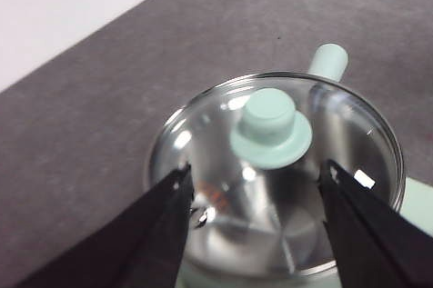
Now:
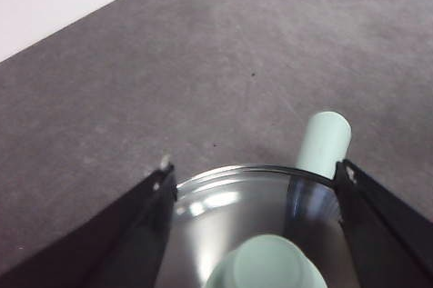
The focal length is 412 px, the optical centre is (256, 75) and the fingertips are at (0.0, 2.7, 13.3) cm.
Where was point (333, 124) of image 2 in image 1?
[333, 51]
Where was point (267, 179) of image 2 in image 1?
[280, 82]
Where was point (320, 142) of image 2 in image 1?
[322, 64]
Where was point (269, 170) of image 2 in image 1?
[281, 78]
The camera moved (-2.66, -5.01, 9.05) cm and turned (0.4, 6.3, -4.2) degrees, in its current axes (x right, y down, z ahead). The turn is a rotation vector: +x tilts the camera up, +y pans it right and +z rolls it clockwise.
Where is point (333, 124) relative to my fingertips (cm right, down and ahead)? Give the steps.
In image 1: (333, 51)
Lens distortion: small
Without the rotation = (333, 51) rotated by (-0.4, -6.3, 4.2) degrees = (288, 58)
Disparity in y = 58 - 124 = -66 px
Pixels from centre = 58 - 75 = -17 px
Depth = (focal length × move down - pixels from centre × move ahead) / disparity = (412 × (-5.01) - (-17) × 9.05) / (-66) = (-2064.12 - (-153.85)) / (-66) = -1910.27 / (-66) = 28.9 cm
Right of the camera = (x - centre x) × depth / focal length = (333 - 256) × 28.9 / 412 = 5.4 cm
Down from the camera = (y - centre y) × depth / focal length = (124 - 75) × 28.9 / 412 = 3.4 cm
From the fingertips = (right, down, depth) - fingertips = (5.4, 3.4, 28.9) - (0.0, 2.7, 13.3) = (5.4, 0.7, 15.6) cm
If I closed now, would that point be between the fingertips? no
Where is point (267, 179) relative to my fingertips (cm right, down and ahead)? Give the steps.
In image 1: (280, 82)
Lens distortion: small
Without the rotation = (280, 82) rotated by (-0.4, -6.3, 4.2) degrees = (234, 85)
Disparity in y = 85 - 179 = -94 px
Pixels from centre = 85 - 75 = 10 px
Depth = (focal length × move down - pixels from centre × move ahead) / disparity = (412 × (-5.01) - 10 × 9.05) / (-94) = (-2064.12 - 90.5) / (-94) = -2154.62 / (-94) = 22.9 cm
Right of the camera = (x - centre x) × depth / focal length = (267 - 256) × 22.9 / 412 = 0.6 cm
Down from the camera = (y - centre y) × depth / focal length = (179 - 75) × 22.9 / 412 = 5.8 cm
From the fingertips = (right, down, depth) - fingertips = (0.6, 5.8, 22.9) - (0.0, 2.7, 13.3) = (0.6, 3.1, 9.6) cm
If I closed now, would that point be between the fingertips? no
